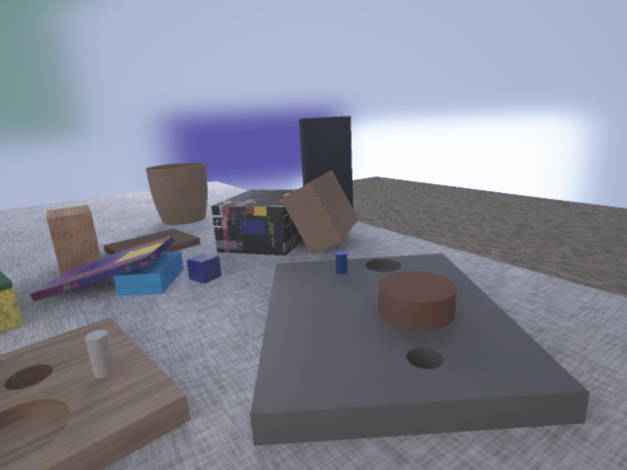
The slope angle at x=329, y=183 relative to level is 63 degrees.
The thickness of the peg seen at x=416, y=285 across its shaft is 5 centimetres.
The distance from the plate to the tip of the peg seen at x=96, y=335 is 2 centimetres.
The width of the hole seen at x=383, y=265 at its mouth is 3 centimetres.
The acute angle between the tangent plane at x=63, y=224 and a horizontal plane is 90 degrees.
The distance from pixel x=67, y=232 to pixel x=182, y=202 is 19 centimetres.
